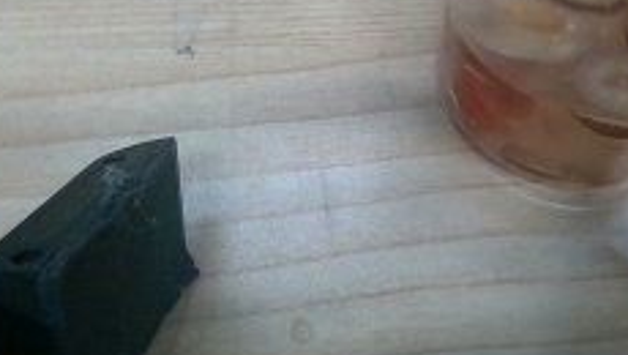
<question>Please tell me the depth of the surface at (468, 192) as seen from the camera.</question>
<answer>~10.9 cm</answer>
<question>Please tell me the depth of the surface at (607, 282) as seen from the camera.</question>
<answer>~10.1 cm</answer>
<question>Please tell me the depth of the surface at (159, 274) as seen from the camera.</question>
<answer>~8.3 cm</answer>
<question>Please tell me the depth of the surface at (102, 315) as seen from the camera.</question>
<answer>~7.1 cm</answer>
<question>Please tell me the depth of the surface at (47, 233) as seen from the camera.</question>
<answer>~6.9 cm</answer>
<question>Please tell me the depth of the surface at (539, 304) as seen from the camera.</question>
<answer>~10.0 cm</answer>
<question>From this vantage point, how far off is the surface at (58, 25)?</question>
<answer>~13.0 cm</answer>
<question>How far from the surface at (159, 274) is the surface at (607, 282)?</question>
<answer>~7.5 cm</answer>
